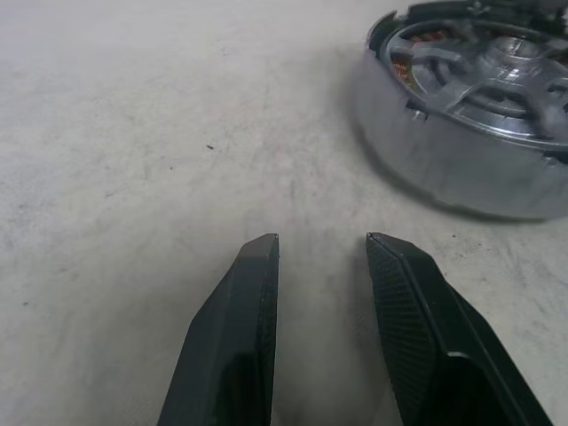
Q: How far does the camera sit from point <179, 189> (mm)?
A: roughly 104 millimeters
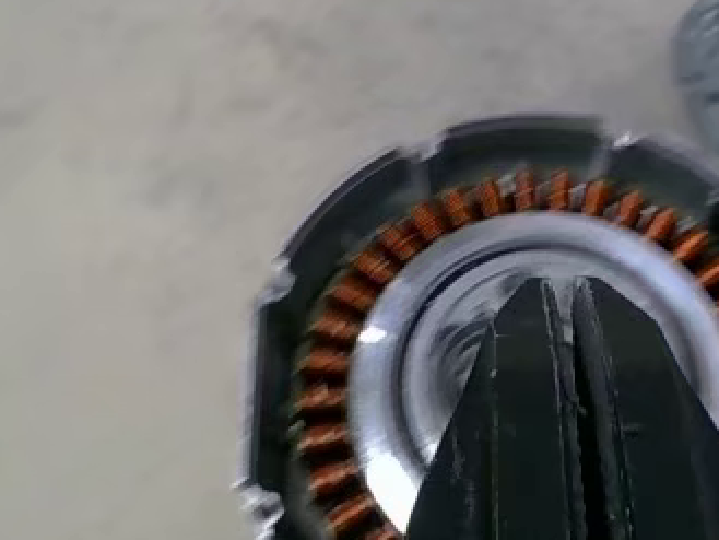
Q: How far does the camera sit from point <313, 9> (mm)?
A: roughly 193 millimeters
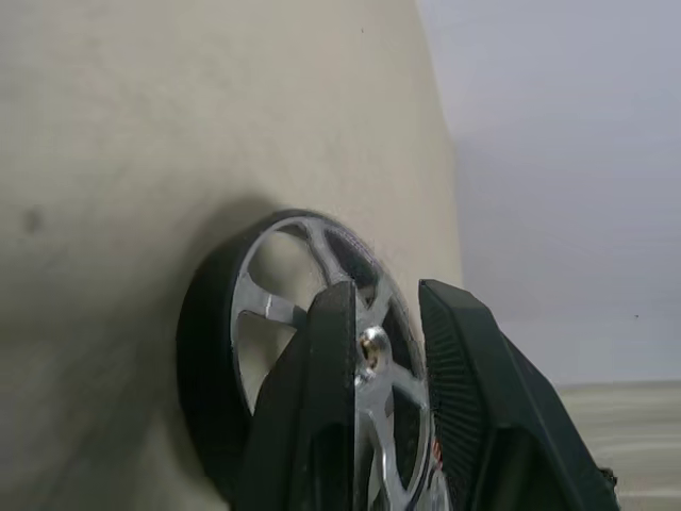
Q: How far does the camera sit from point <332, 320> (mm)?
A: roughly 78 millimeters
